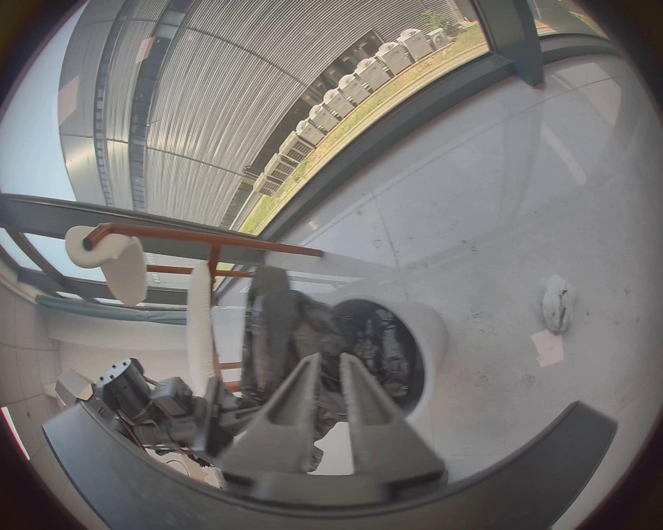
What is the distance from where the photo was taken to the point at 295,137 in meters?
0.577

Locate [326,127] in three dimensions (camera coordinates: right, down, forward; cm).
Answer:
(-1.4, -51.4, 56.3)

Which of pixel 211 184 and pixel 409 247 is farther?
pixel 211 184

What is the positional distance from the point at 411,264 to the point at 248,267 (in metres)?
1.105

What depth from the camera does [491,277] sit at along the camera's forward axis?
12.27 inches

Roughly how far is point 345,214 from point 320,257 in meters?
0.193

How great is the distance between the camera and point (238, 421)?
0.138 m

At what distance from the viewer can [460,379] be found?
321 mm

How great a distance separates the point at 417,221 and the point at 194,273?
61.9 centimetres

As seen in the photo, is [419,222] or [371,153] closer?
[419,222]

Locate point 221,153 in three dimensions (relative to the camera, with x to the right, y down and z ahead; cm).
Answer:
(-43.9, -45.4, 58.2)

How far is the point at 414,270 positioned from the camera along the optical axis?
44.5cm

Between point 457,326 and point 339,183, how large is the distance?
0.613 metres

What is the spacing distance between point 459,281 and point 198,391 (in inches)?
25.76

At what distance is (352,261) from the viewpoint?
596 millimetres

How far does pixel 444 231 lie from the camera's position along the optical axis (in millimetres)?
398

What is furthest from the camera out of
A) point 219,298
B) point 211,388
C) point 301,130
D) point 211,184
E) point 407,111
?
point 219,298

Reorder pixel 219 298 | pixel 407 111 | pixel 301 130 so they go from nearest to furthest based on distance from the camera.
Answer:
pixel 407 111, pixel 301 130, pixel 219 298

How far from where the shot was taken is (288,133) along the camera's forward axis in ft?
1.899

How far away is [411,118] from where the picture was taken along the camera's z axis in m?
0.421

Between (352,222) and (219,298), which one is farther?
(219,298)

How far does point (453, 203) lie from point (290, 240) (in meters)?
0.710

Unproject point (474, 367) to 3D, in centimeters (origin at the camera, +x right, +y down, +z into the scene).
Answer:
(32.8, 23.1, 30.6)
